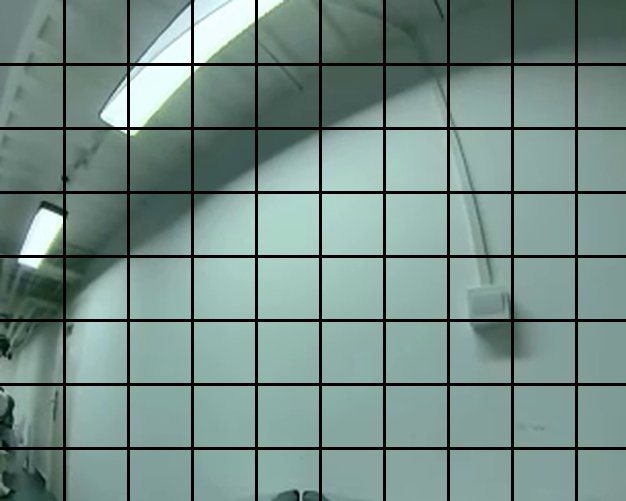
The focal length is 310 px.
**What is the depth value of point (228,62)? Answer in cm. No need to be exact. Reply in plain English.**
From where the picture was taken, point (228,62) is about 145 centimeters away.

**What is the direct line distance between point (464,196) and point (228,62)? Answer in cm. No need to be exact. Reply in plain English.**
Straight-line distance, point (464,196) to point (228,62): 126 centimeters.

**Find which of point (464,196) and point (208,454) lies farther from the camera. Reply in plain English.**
From the camera's viewpoint, the farther of point (464,196) and point (208,454) is point (208,454).

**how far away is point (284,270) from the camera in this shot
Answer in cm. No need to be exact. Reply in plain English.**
The distance from the camera to point (284,270) comes out to 110 centimeters.

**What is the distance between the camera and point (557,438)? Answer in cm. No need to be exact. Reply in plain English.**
In this image, the depth of point (557,438) is roughly 45 centimeters.

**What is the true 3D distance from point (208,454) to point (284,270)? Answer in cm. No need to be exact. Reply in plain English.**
Taking depth into account, point (208,454) and point (284,270) are 76 centimeters apart.

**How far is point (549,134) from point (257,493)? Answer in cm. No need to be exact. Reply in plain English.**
Straight-line distance, point (549,134) to point (257,493): 137 centimeters.

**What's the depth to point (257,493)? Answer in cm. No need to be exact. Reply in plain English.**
Seen from the camera, point (257,493) lies at a depth of 77 centimeters.

